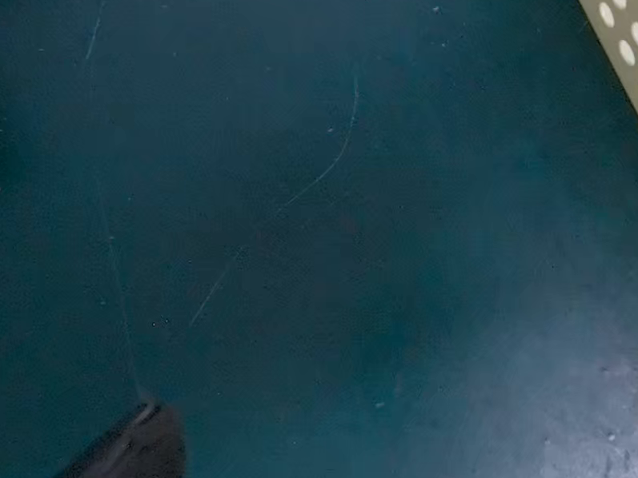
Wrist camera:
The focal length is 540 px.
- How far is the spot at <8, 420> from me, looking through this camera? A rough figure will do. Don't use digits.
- Twenty-three centimetres.
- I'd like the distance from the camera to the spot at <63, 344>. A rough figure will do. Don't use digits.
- Twenty-three centimetres.
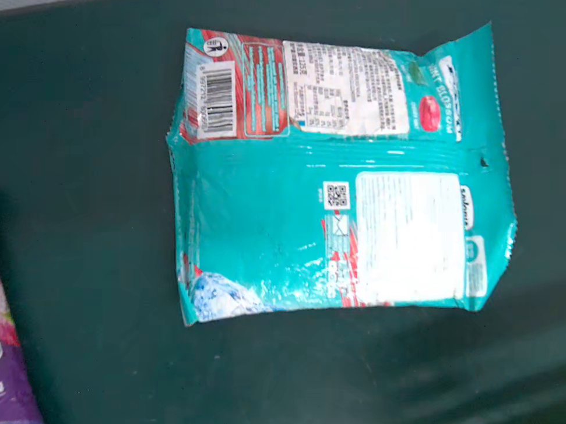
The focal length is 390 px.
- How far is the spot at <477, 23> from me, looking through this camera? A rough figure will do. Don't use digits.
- Twenty-four centimetres.
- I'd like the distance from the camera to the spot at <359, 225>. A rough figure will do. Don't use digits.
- Eighteen centimetres.
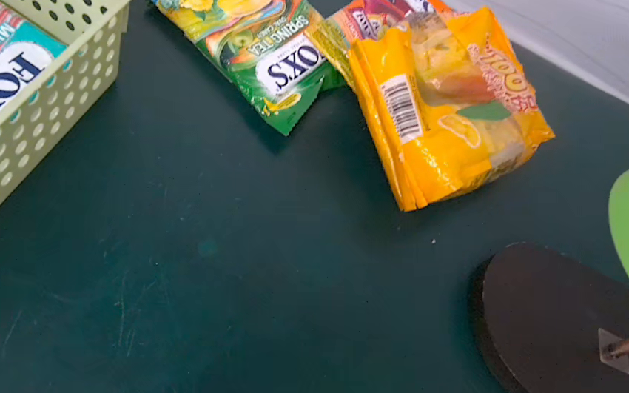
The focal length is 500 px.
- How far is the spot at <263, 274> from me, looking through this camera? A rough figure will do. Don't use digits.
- Thirty-six centimetres.
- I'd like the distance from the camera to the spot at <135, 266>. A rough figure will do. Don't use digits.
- Thirty-two centimetres.
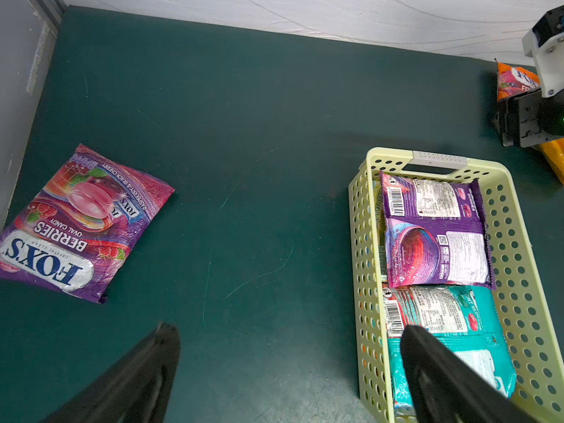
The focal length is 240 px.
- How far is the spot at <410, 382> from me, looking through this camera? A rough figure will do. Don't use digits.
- Nine centimetres.
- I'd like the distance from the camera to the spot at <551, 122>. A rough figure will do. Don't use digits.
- Twenty-seven centimetres.
